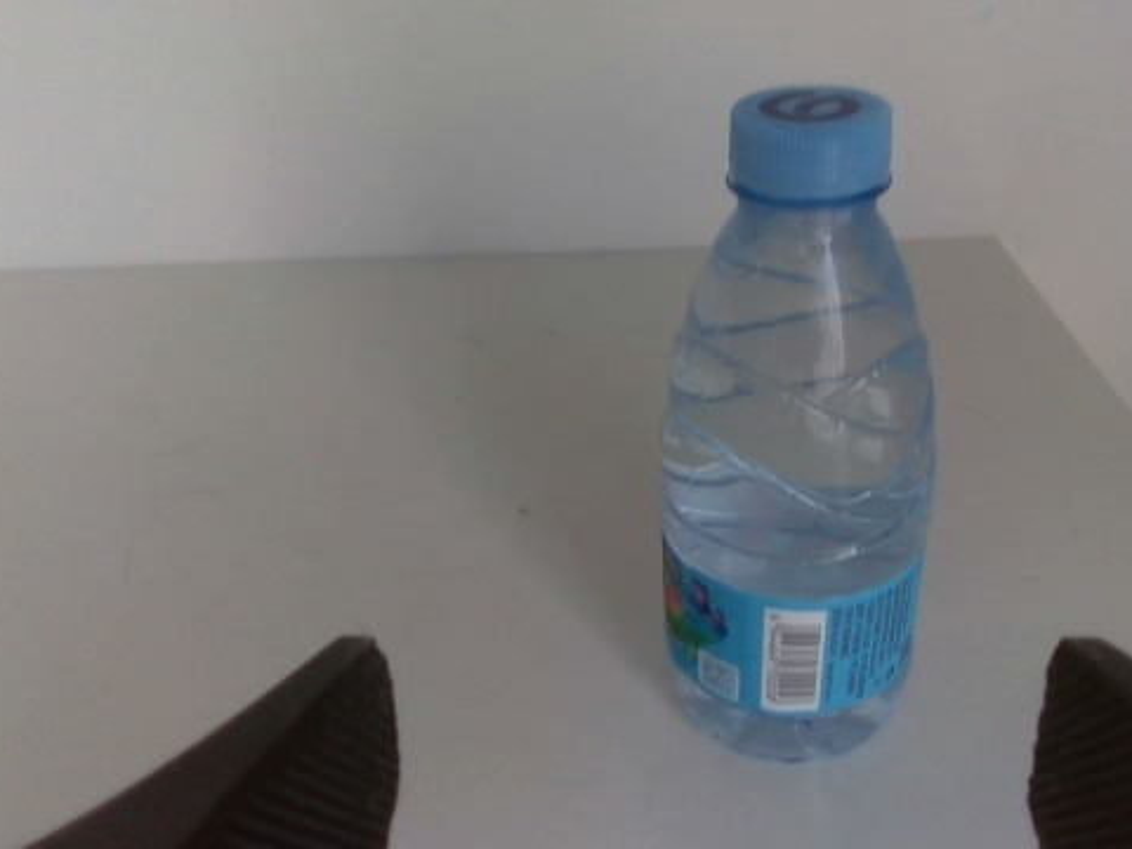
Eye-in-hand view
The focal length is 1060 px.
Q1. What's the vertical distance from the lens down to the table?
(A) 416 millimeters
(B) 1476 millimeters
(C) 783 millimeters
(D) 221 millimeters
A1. D

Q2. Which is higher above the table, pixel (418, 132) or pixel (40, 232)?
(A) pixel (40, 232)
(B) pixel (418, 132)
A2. B

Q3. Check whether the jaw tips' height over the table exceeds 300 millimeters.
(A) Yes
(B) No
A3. B

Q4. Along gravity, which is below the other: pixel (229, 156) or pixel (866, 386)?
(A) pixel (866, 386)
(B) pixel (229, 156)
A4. B

